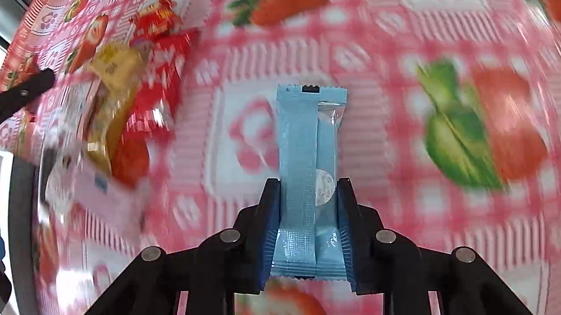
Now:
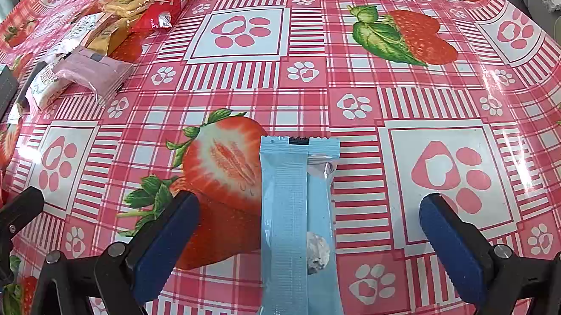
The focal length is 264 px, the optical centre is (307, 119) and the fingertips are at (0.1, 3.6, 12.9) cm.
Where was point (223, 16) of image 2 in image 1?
[240, 98]
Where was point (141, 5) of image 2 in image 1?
[128, 76]
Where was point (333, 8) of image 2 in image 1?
[394, 73]
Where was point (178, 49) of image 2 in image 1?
[192, 163]
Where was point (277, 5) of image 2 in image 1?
[313, 70]
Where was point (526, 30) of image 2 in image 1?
out of view
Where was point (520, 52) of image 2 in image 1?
out of view
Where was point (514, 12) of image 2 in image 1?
out of view
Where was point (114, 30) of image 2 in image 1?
[107, 124]
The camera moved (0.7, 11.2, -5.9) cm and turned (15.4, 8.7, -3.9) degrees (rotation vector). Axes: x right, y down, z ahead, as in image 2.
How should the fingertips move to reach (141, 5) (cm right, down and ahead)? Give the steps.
Same point in image 1: (128, 76)
Lens distortion: too large to triangulate
Depth by eye: about 20.3 cm
Right of the camera: about -16.3 cm
Down from the camera: about -11.1 cm
From the fingertips = (right, down, depth) - fingertips = (-16.3, -11.1, 20.3) - (0.1, 3.6, 12.9) = (-16.4, -14.7, 7.4) cm
Between the fingers? no
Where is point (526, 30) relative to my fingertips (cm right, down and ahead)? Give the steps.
Same point in image 1: out of view, so can't triangulate
Depth by eye: about 16.8 cm
Right of the camera: about 20.0 cm
Down from the camera: about -8.2 cm
From the fingertips = (right, down, depth) - fingertips = (20.0, -8.2, 16.8) - (0.1, 3.6, 12.9) = (19.9, -11.8, 3.9) cm
Between the fingers? no
